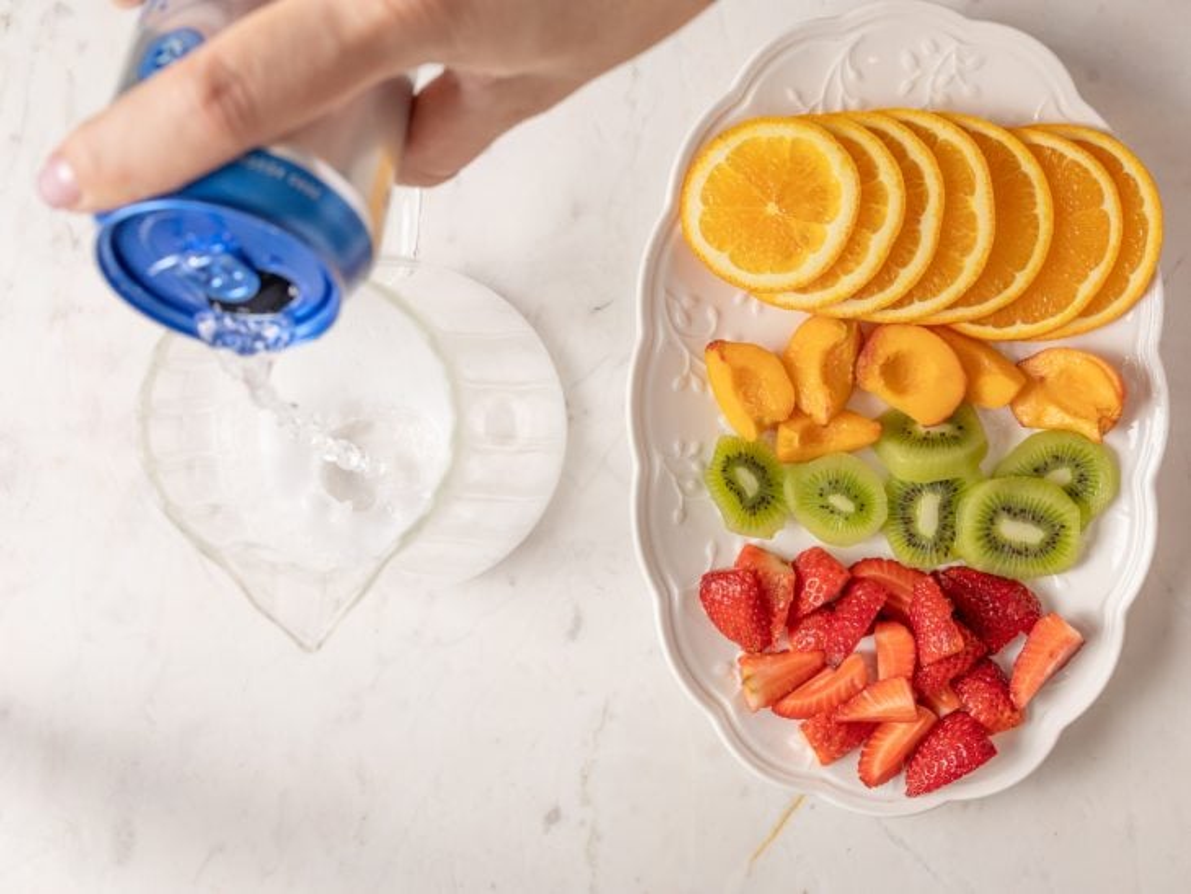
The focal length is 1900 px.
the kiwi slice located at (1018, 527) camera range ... 73.4 centimeters.
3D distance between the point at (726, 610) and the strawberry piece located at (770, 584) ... 2.3 centimeters.
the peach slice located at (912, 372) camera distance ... 73.1 centimeters.
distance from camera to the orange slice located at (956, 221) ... 71.4 centimeters.
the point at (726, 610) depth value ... 72.5 centimeters.
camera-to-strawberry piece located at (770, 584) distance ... 73.6 centimeters.
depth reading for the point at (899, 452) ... 73.5 centimeters.
